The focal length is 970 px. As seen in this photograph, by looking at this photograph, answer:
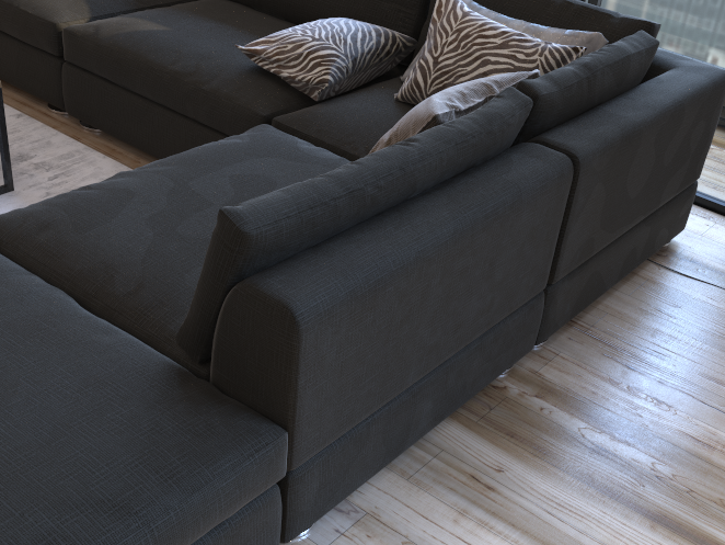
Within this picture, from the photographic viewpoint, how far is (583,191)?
92.8 inches

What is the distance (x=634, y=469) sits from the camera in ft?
7.27

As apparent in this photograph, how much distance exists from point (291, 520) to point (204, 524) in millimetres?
299

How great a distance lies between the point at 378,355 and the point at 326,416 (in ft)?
0.52

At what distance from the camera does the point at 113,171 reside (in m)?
3.25

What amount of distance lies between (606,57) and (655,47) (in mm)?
277

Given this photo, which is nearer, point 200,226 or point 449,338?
point 449,338

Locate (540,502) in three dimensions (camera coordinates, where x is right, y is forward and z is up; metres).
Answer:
(0.39, 2.09, -0.51)

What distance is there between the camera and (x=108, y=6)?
359 cm

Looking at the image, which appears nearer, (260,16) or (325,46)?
(325,46)

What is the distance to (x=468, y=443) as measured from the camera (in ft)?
7.36

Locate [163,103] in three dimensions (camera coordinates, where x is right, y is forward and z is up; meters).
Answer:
(-0.63, 3.17, 0.53)

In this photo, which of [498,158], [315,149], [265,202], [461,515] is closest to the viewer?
[265,202]

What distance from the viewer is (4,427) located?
5.26 ft

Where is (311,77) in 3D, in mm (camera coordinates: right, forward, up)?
(-151, 2969, 581)

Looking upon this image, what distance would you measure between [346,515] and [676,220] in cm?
166

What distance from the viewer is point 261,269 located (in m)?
1.72

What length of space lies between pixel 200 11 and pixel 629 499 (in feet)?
7.72

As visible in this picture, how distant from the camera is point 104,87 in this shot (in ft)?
10.9

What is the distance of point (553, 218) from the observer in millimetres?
2291

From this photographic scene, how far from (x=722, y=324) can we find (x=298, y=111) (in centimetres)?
140

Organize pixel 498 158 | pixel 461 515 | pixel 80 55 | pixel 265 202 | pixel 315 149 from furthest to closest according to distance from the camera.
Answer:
pixel 80 55, pixel 315 149, pixel 498 158, pixel 461 515, pixel 265 202

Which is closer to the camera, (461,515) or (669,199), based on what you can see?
(461,515)
